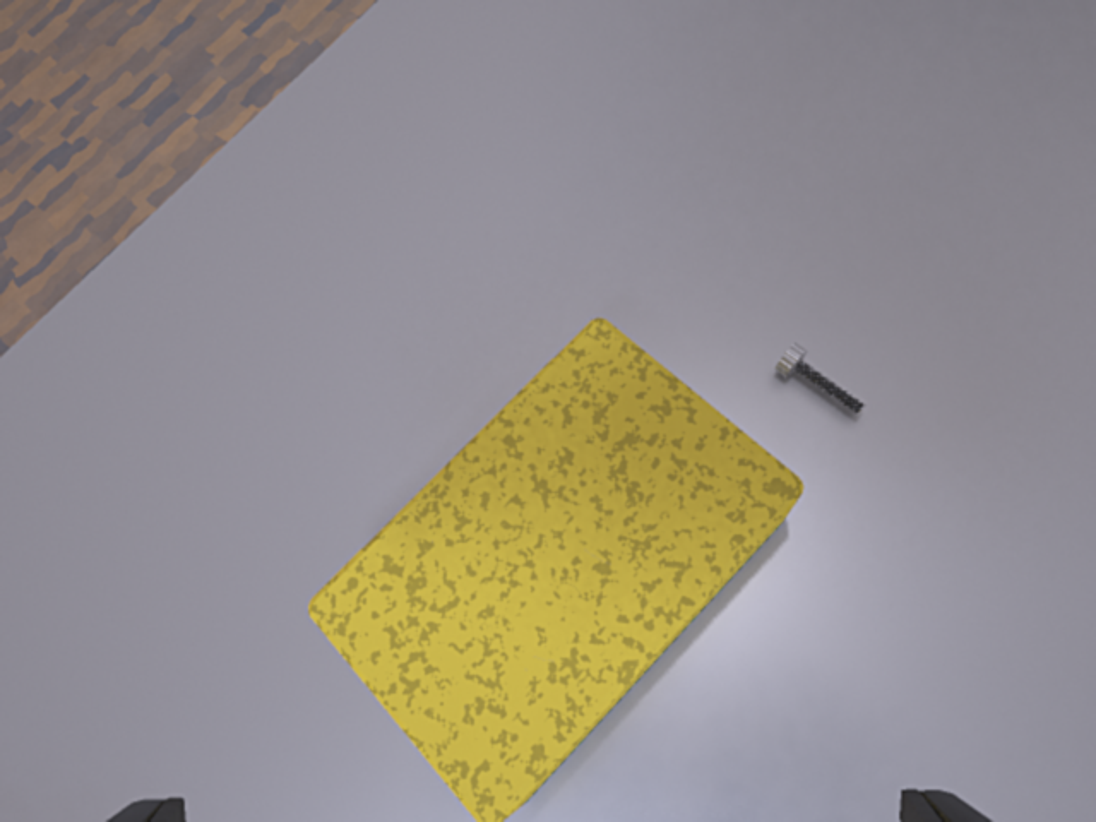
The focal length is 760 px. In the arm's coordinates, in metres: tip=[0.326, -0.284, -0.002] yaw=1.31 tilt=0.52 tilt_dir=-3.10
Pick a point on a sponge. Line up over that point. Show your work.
Sponge: at (552, 565)
Spot straight below the gripper: (606, 745)
Error right in the picture ≈ -0.009 m
Error up in the picture ≈ 0.042 m
Picture right, in the arm's axes = (cos(yaw), sin(yaw)) = (cos(1.31), sin(1.31)) = (0.258, 0.966)
Picture up, in the arm's axes = (-sin(yaw), cos(yaw)) = (-0.966, 0.258)
Move = error right × picture right + error up × picture up = -0.009 × (0.258, 0.966) + 0.042 × (-0.966, 0.258) = (-0.043, 0.002) m
New position = tip + move = (0.326, -0.284) + (-0.043, 0.002) = (0.283, -0.282) m
Length of the move = √((-0.043)² + 0.002²) = 0.043 m
Lined up before moving (within 0.02 m)? 0.043 ≥ 0.02, so no
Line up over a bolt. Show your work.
Bolt: at (810, 374)
Spot straight below the gripper: (606, 745)
Error right in the picture ≈ 0.061 m
Error up in the picture ≈ 0.097 m
Picture right, in the arm's axes = (cos(yaw), sin(yaw)) = (cos(1.31), sin(1.31)) = (0.258, 0.966)
Picture up, in the arm's axes = (-sin(yaw), cos(yaw)) = (-0.966, 0.258)
Move = error right × picture right + error up × picture up = 0.061 × (0.258, 0.966) + 0.097 × (-0.966, 0.258) = (-0.078, 0.084) m
New position = tip + move = (0.326, -0.284) + (-0.078, 0.084) = (0.248, -0.200) m
Length of the move = √((-0.078)² + 0.084²) = 0.115 m
Lined up before moving (within 0.02 m)? 0.115 ≥ 0.02, so no
